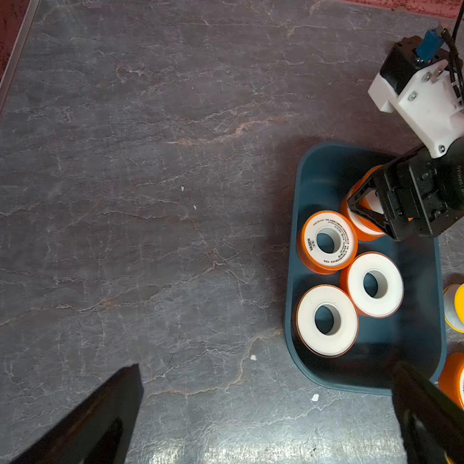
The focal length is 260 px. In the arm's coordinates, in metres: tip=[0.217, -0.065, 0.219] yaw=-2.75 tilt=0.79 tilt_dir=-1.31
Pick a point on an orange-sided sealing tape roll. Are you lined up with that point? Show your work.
Orange-sided sealing tape roll: at (328, 223)
Where the gripper would land if it went straight down: (240, 338)
Offset right in the image: about 0.104 m
Offset up in the image: about 0.126 m
Image right, in the arm's axes = (cos(yaw), sin(yaw)) = (cos(-2.75), sin(-2.75)) = (-0.924, -0.382)
Image up, in the arm's axes = (-sin(yaw), cos(yaw)) = (0.382, -0.924)
Move = offset right * image right + offset up * image up = 0.104 * (-0.924, -0.382) + 0.126 * (0.382, -0.924) = (-0.048, -0.156) m
New position = tip + move = (0.217, -0.065) + (-0.048, -0.156) = (0.169, -0.221) m
Distance to move = sqrt((-0.048)^2 + (-0.156)^2) = 0.163 m
Lined up (within 0.02 m)? 0.163 >= 0.02, so no
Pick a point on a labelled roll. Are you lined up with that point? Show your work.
Labelled roll: at (330, 343)
Where the gripper would land if it went straight down: (240, 338)
Offset right in the image: about 0.096 m
Offset up in the image: about -0.004 m
Image right, in the arm's axes = (cos(yaw), sin(yaw)) = (cos(-2.75), sin(-2.75)) = (-0.924, -0.382)
Image up, in the arm's axes = (-sin(yaw), cos(yaw)) = (0.382, -0.924)
Move = offset right * image right + offset up * image up = 0.096 * (-0.924, -0.382) + (-0.004) * (0.382, -0.924) = (-0.090, -0.033) m
New position = tip + move = (0.217, -0.065) + (-0.090, -0.033) = (0.127, -0.098) m
Distance to move = sqrt((-0.090)^2 + (-0.033)^2) = 0.096 m
Lined up (within 0.02 m)? 0.096 >= 0.02, so no
